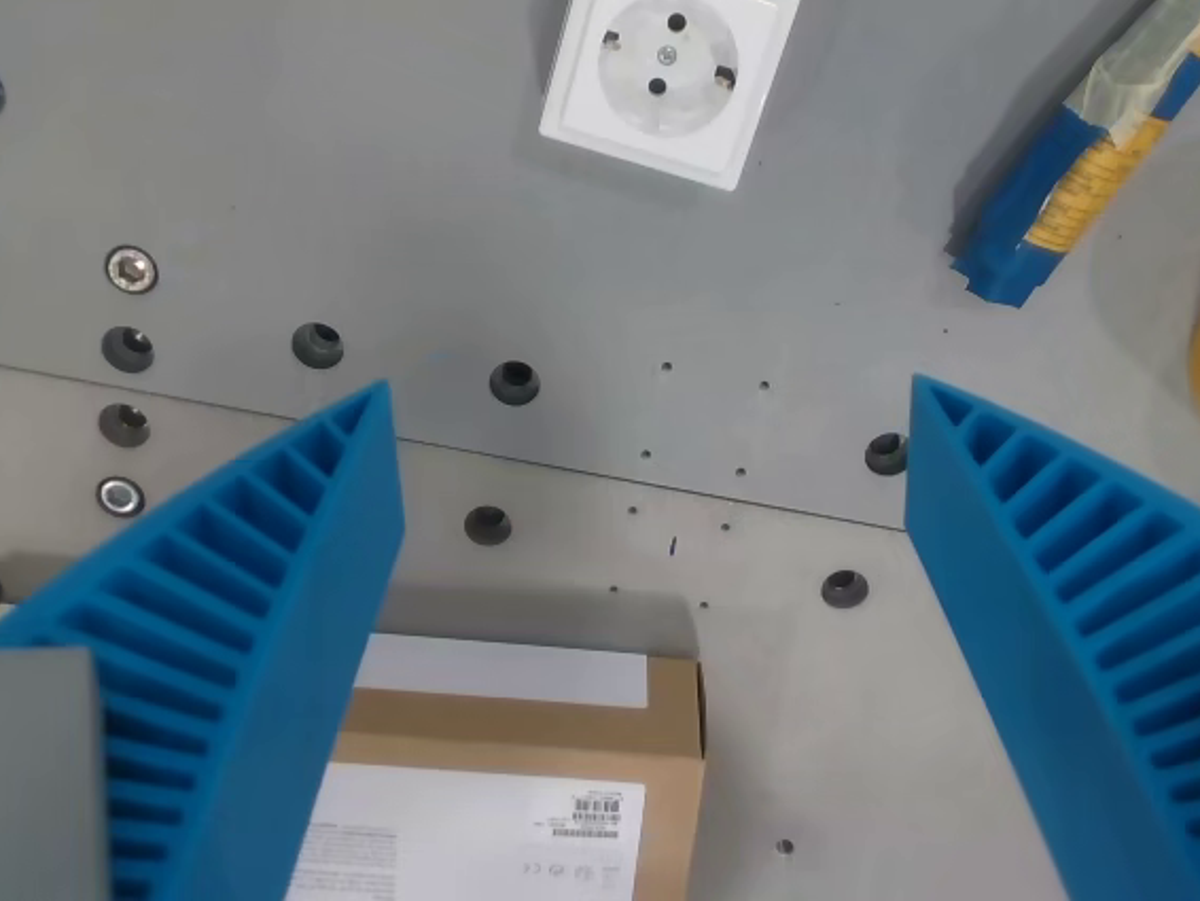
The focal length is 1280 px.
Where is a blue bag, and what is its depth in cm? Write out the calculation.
Location: (1118, 117)
Edges: (1105, 51), (1176, 115)
Size in pixels = √((1176 - 1105)² + (115 - 51)²) = 96 px
True size ≈ 2.9 cm
Distance = focal length × true size / size in pixels = 1280 × 2.9 / 96 = 38.7 cm
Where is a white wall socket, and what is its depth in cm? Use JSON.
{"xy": [671, 47], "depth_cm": 38.0}
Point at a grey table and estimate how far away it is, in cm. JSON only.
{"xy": [346, 138], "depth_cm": 42.5}
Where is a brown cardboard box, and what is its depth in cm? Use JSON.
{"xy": [537, 785], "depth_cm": 46.1}
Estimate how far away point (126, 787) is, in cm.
9.1
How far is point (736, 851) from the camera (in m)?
0.563
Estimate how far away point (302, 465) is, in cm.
12.8
